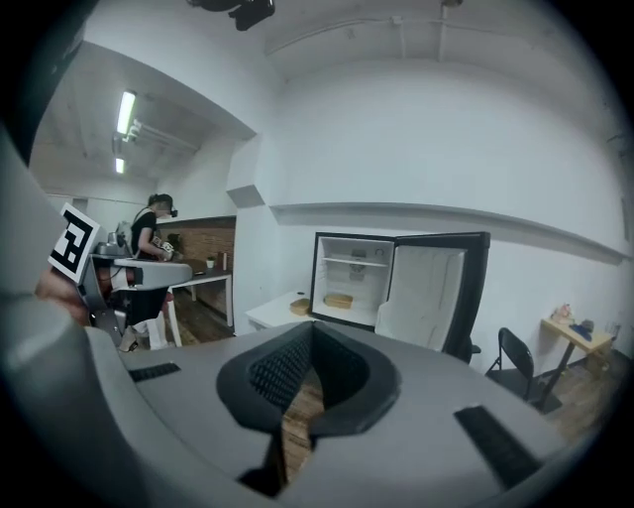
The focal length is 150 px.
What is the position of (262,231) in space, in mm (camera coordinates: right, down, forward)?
(-483, -167, 1271)

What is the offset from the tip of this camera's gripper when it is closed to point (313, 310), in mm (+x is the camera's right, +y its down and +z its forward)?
(-11, 283, 707)

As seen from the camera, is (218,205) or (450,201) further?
(218,205)

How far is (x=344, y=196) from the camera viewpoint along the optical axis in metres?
1.00

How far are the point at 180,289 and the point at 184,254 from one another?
0.82 m

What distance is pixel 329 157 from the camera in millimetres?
1034

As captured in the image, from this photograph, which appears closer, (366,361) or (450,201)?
(366,361)

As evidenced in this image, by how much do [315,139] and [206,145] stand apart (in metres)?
2.33

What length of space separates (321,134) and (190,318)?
2832 millimetres

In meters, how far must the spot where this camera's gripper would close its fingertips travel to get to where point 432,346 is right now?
0.40

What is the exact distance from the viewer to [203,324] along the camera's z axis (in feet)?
5.48

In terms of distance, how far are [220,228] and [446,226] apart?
2.47 m

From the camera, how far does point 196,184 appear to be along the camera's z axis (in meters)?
2.00

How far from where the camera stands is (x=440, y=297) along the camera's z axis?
308mm

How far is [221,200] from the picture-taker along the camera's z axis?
5.433ft

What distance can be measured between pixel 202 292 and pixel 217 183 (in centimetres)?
179.2

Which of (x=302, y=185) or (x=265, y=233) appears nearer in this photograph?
(x=302, y=185)

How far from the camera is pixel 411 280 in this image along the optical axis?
0.45m

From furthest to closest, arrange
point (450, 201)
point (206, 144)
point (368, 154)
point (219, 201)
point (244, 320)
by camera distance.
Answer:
point (206, 144), point (219, 201), point (244, 320), point (368, 154), point (450, 201)

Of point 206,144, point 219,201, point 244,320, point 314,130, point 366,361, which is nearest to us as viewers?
point 366,361

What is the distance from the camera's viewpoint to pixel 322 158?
1.06m

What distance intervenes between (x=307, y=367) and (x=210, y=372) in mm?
75

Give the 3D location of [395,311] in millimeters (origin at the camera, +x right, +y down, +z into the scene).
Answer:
(309, 236, 524)

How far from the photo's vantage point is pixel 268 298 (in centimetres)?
136.6

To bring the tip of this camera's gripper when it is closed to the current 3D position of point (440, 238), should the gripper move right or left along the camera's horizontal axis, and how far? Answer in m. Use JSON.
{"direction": "right", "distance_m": 0.329}

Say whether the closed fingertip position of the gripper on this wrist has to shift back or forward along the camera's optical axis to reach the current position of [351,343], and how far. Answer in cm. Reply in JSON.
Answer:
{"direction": "back", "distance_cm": 2.9}

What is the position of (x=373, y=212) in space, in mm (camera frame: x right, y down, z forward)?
(427, -282, 1061)
